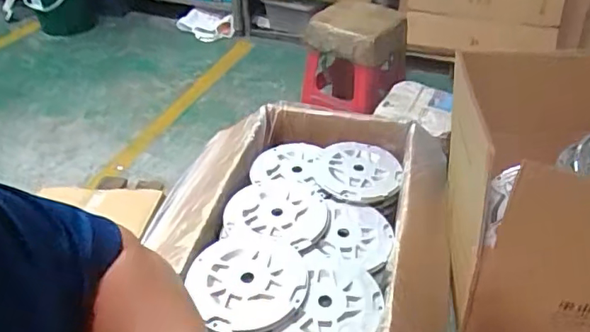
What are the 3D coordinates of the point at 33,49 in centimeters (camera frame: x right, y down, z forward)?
(-122.1, -54.9, 266.2)

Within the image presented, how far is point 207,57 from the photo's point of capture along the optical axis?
9.054ft

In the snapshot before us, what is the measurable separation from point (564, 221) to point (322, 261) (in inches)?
11.52

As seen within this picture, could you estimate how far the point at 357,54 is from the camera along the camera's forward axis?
188.8 centimetres

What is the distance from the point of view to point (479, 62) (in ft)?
2.235

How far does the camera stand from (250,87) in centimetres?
243.7

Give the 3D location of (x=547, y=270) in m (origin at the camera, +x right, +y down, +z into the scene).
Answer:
(0.278, 0.115, 0.549)

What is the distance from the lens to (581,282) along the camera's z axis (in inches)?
21.29

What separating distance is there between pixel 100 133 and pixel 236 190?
1.683 m

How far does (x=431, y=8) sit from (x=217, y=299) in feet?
6.857

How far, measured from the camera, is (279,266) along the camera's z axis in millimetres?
638

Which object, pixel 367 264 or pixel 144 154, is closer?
pixel 367 264

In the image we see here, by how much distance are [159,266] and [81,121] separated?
84.60 inches

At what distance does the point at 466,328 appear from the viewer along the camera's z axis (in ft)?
2.117

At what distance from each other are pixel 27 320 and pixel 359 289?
40.5 centimetres

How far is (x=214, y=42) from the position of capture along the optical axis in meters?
2.771

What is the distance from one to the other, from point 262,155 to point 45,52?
2145 millimetres

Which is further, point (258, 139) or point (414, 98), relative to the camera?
point (414, 98)

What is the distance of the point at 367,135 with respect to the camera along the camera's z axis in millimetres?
873

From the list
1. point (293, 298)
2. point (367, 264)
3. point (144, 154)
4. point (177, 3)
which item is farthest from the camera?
point (177, 3)

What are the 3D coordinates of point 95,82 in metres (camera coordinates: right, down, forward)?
(-0.840, -0.354, 2.375)

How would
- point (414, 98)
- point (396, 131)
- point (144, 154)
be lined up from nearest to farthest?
point (396, 131), point (414, 98), point (144, 154)

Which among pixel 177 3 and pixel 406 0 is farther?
pixel 177 3
